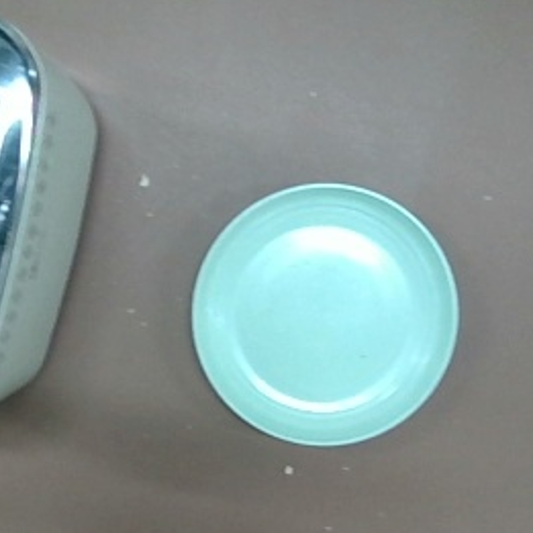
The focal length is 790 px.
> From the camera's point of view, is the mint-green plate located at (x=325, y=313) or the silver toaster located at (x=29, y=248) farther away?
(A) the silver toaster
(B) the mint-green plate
(B) the mint-green plate
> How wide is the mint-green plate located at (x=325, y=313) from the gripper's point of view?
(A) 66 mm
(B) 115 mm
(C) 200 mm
(C) 200 mm
